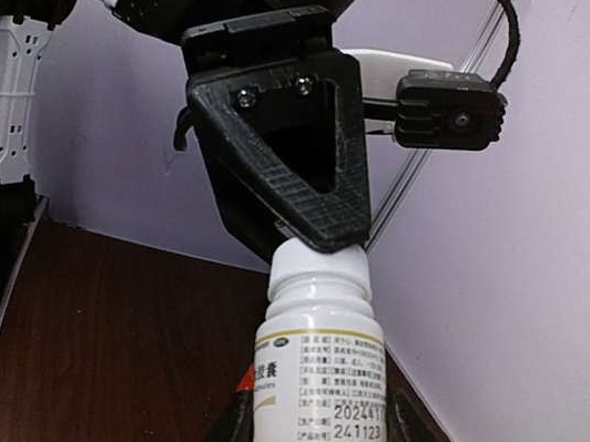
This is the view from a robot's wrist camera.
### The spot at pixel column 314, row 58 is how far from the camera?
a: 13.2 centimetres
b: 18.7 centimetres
a

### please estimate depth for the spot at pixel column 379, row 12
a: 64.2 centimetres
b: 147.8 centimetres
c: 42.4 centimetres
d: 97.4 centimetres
a

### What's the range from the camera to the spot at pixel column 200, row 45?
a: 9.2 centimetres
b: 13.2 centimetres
b

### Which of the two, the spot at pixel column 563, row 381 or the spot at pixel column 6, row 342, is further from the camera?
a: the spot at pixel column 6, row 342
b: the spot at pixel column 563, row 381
b

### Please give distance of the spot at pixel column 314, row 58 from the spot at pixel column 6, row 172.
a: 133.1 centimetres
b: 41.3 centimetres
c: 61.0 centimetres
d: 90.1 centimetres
b

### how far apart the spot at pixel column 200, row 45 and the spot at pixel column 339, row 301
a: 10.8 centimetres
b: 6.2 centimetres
a

